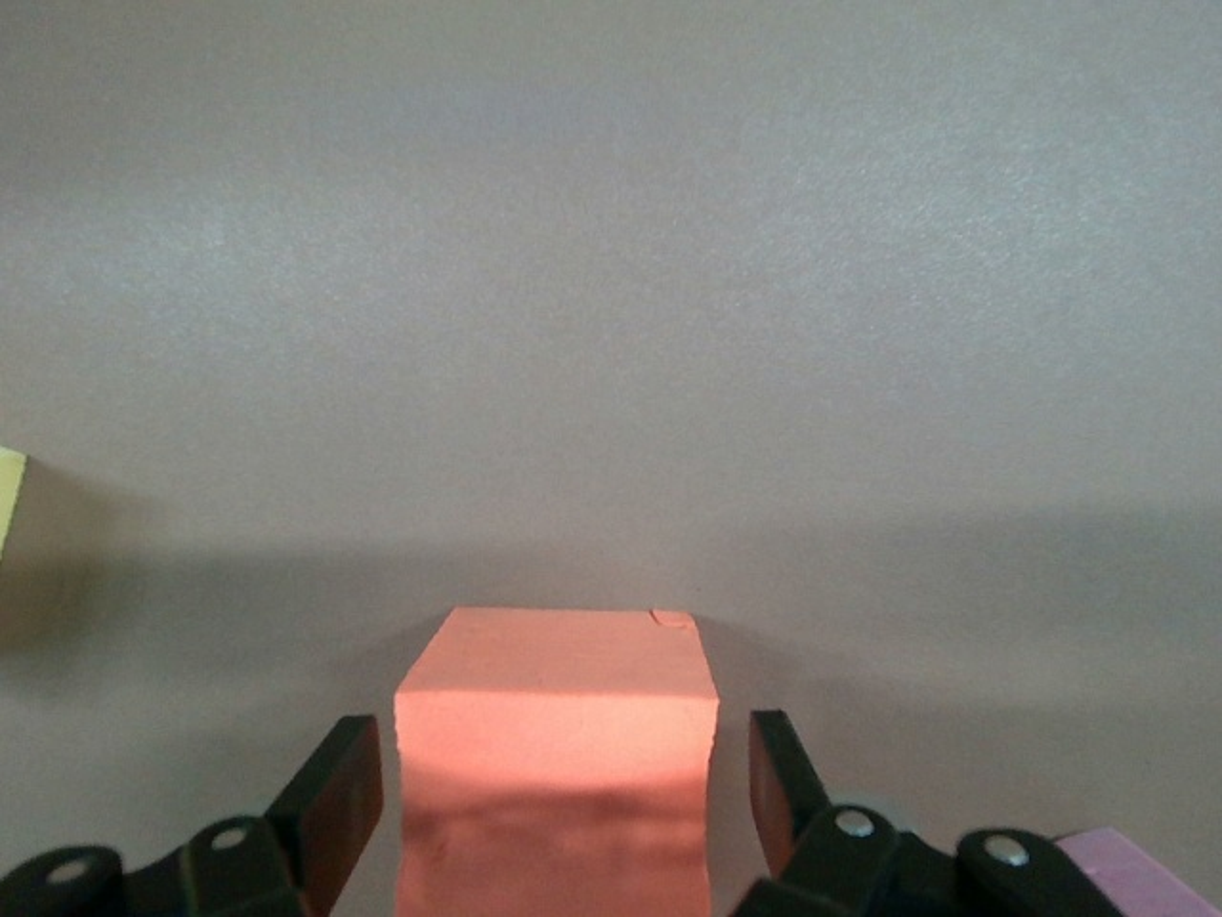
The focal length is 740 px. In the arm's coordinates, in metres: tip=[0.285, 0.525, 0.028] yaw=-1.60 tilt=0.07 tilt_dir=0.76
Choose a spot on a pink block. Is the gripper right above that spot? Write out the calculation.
Pink block: pixel (554, 726)
Spot straight below the gripper: (566, 730)
Offset right in the picture ≈ 0.000 m
Offset up in the picture ≈ 0.011 m
Picture right, in the arm's axes = (cos(yaw), sin(yaw)) = (cos(-1.60), sin(-1.60)) = (-0.029, -1.000)
Picture up, in the arm's axes = (-sin(yaw), cos(yaw)) = (1.000, -0.029)
Move = offset right × picture right + offset up × picture up = 0.000 × (-0.029, -1.000) + 0.011 × (1.000, -0.029) = (0.011, 0.000) m
New position = tip + move = (0.285, 0.525) + (0.011, 0.000) = (0.296, 0.525) m
Length of the move = √(0.011² + 0.000²) = 0.011 m
Lined up (within 0.02 m)? 0.011 < 0.02, so yes
